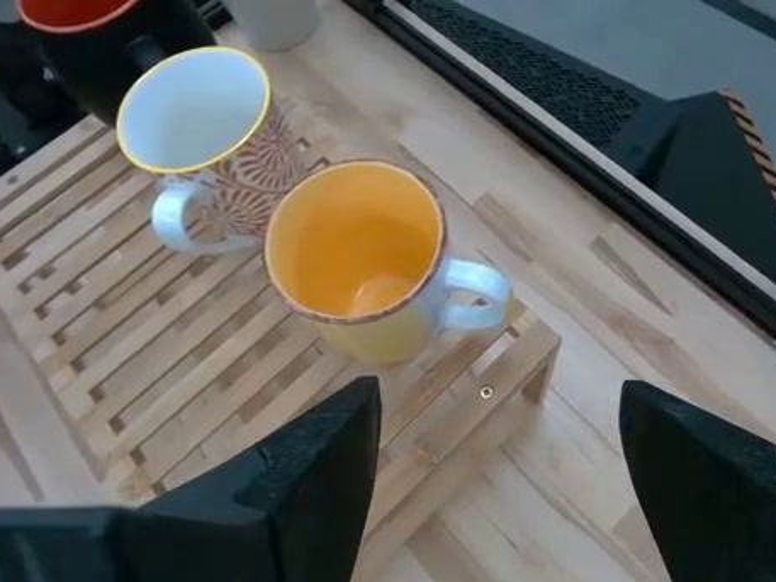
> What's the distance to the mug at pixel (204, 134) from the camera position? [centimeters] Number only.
32.3
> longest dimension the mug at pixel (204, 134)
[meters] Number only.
0.113
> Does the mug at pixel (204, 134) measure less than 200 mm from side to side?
Yes.
